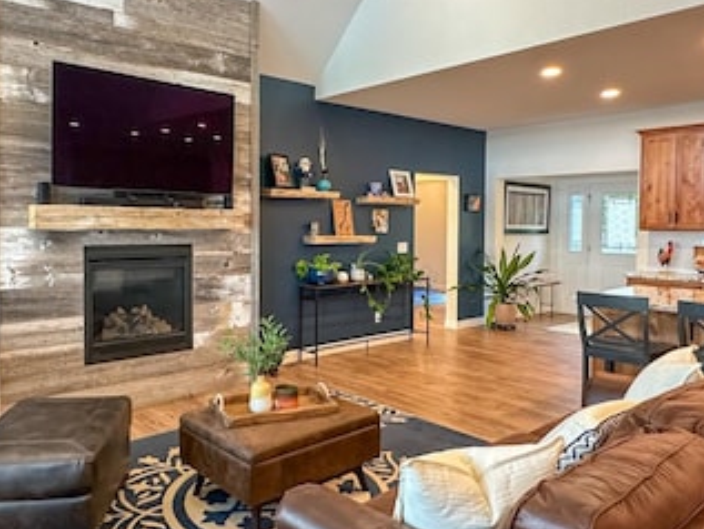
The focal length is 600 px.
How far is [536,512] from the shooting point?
118 cm

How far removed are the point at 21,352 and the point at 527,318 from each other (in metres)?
6.51

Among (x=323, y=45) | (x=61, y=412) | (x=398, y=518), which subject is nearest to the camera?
(x=398, y=518)

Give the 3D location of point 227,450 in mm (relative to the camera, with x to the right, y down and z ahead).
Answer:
(-558, 810, 2599)

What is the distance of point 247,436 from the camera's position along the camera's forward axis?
264 cm

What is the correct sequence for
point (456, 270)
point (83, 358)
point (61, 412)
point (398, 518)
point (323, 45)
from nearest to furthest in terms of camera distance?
point (398, 518)
point (61, 412)
point (83, 358)
point (323, 45)
point (456, 270)

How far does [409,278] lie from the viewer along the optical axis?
22.4 ft

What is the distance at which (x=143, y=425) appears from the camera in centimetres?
401

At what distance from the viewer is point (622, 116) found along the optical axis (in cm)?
707

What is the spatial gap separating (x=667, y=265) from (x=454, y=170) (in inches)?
104

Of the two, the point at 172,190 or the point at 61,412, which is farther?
the point at 172,190

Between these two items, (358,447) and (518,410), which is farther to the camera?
(518,410)

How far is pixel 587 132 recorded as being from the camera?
7.40m

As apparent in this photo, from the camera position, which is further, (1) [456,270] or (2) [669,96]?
(1) [456,270]

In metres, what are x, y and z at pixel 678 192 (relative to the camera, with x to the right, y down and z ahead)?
(3.30, -0.75, 6.42)

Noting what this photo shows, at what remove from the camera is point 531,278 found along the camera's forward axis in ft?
29.9

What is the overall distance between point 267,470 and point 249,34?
372 cm

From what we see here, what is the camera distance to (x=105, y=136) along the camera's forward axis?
13.3ft

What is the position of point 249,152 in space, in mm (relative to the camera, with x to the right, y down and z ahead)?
(-902, -970, 5032)

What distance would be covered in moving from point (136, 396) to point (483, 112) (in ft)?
15.8

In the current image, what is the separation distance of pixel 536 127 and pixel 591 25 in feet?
12.9

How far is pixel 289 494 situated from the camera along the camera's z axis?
1.62 m

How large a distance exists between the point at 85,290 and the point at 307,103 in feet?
9.97
